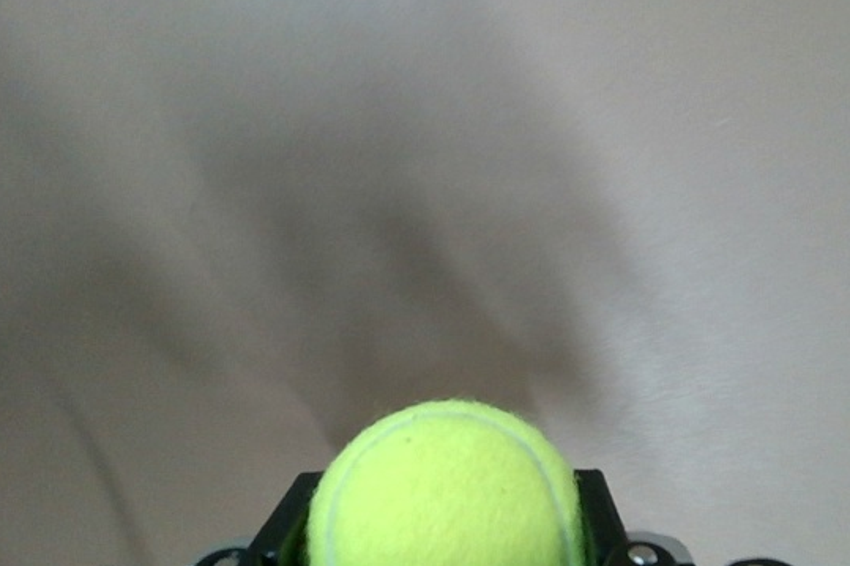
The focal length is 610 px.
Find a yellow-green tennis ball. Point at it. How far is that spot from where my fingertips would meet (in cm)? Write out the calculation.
Where the fingertips would meet: pixel (451, 510), depth ≈ 16.4 cm
Yellow-green tennis ball: pixel (443, 533), depth ≈ 11.9 cm
Forward = object depth - fingertip depth = 11.9 - 16.4 = -4.5 cm
Right of the fingertips ≈ 0.2 cm
Down from the fingertips ≈ -1.2 cm
Total distance = √(forward² + right² + down²) = √((-4.5)² + 0.2² + (-1.2)²) = 4.7 cm
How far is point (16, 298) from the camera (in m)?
0.206
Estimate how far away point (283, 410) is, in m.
0.204
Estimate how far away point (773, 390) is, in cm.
19.5
